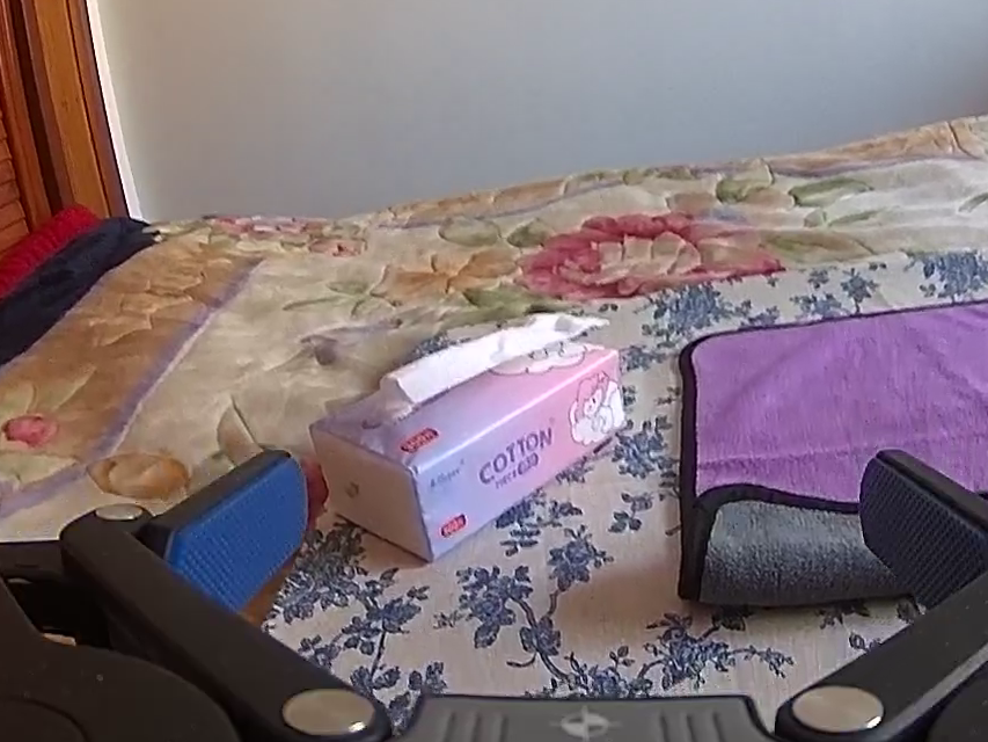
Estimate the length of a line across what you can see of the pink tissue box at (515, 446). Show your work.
Real size ≈ 17.4 cm
Edges: (330, 496), (625, 417)
Size in pixels = √((625 - 330)² + (496 - 417)²) = 305 px
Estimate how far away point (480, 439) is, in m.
0.416
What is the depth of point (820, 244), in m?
0.866
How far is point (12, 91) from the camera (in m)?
0.861
